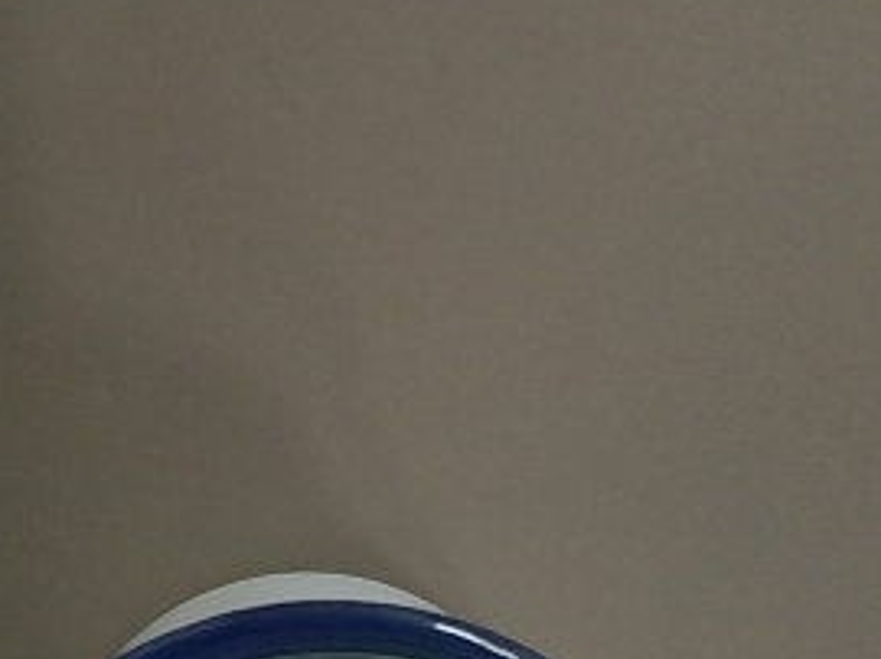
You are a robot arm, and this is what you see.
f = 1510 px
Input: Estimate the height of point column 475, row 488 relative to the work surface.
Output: 0.00m.
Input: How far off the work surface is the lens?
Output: 0.30m.
